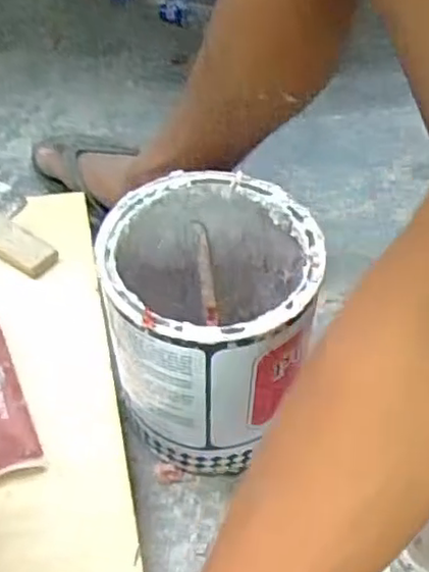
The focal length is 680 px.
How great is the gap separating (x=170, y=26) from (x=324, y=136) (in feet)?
1.112

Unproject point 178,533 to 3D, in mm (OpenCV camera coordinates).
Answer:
(-31, 214, 568)

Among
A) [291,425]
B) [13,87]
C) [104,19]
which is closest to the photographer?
[291,425]

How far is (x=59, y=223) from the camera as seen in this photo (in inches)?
29.77

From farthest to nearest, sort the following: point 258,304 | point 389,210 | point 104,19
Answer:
point 104,19 > point 389,210 > point 258,304

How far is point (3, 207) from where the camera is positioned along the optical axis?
76.9 centimetres

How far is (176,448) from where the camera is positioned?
22.86 inches

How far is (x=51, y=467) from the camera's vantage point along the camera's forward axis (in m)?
0.567

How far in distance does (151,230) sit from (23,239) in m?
0.195

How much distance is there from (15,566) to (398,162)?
2.219ft

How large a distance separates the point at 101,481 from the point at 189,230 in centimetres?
22.7

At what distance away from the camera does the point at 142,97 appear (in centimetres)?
102.2

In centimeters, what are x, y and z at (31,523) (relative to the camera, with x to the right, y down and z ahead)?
(-14.7, 19.0, 53.4)

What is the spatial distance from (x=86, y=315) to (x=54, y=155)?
245 millimetres

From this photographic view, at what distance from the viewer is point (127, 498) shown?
56.1 cm

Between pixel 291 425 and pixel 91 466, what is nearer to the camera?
pixel 291 425

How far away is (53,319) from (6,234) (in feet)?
0.396

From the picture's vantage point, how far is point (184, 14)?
1118 mm

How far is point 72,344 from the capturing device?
655 millimetres

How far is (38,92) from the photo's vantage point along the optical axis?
1.004m

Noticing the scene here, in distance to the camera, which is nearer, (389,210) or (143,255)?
(143,255)

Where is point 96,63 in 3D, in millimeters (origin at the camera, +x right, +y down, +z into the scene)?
(-174, -326, 1061)

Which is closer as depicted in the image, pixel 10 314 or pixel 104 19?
pixel 10 314
